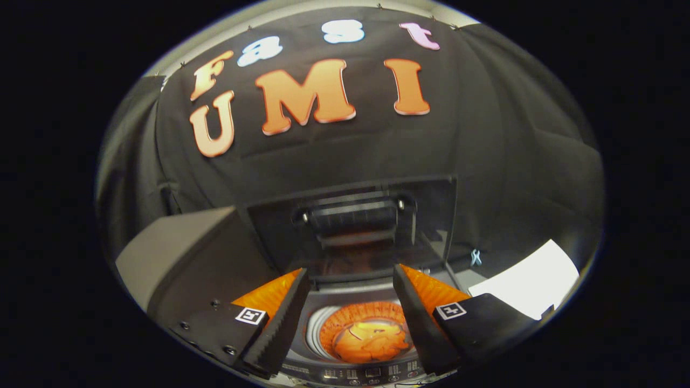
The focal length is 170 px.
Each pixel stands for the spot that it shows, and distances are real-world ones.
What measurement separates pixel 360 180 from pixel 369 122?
27.1 cm

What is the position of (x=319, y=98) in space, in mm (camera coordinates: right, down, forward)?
(-117, -432, 556)

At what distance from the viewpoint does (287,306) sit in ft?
0.27

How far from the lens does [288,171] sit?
26.87 inches

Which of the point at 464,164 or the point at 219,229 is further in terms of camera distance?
the point at 464,164

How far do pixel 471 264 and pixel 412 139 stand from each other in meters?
1.13

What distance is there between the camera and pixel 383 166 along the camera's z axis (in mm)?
687

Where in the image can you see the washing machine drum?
(323,328)

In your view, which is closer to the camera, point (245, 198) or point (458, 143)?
point (458, 143)

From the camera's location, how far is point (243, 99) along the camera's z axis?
0.53 meters

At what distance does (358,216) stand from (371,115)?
49.6cm

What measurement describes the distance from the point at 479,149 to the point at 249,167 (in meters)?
1.09

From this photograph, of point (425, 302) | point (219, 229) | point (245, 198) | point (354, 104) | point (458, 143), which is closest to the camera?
point (425, 302)

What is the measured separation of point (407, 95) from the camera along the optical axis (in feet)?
1.82

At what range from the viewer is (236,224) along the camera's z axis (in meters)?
0.30

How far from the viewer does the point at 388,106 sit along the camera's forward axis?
22.87 inches

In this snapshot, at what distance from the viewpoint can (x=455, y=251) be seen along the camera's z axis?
0.92 meters

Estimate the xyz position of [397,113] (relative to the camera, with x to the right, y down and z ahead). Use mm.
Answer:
(186, -374, 594)
